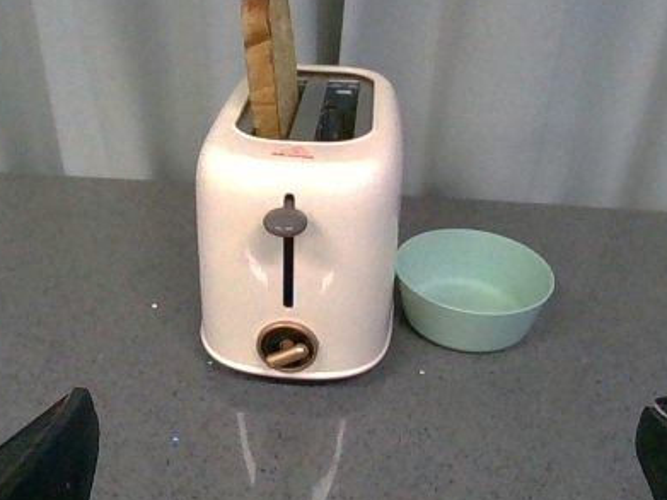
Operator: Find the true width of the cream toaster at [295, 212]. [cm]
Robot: 12.0 centimeters
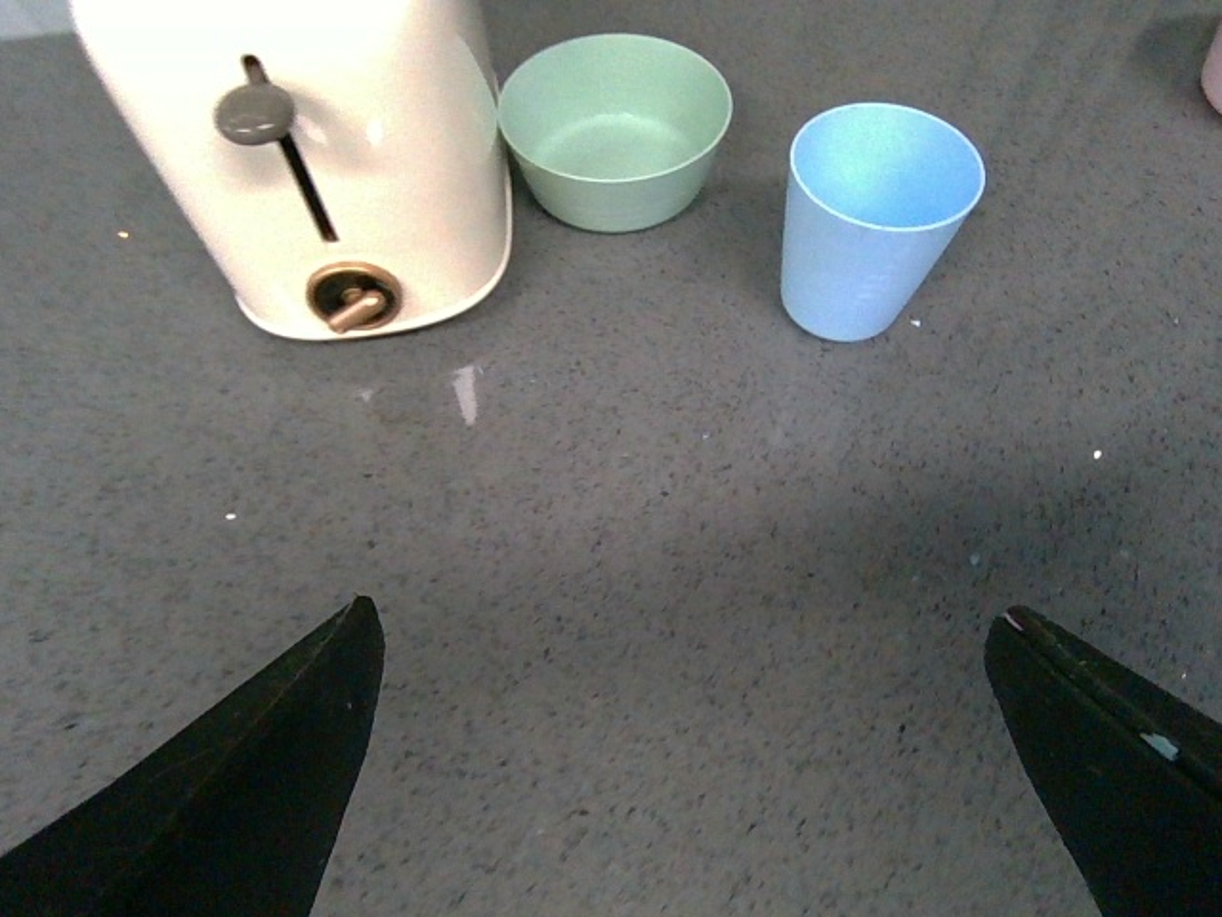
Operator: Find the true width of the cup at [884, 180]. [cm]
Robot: 7.3 centimeters
